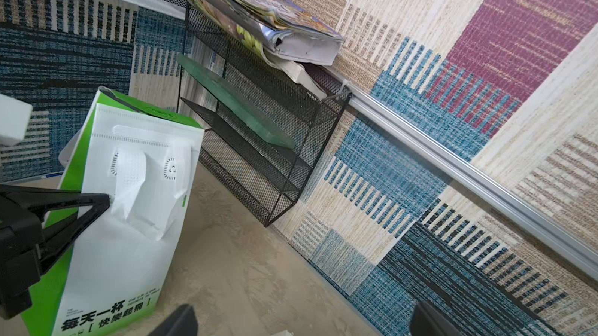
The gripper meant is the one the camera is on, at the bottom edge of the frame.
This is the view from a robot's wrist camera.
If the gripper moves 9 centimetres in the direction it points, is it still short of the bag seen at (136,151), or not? Yes
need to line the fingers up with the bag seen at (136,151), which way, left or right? Left
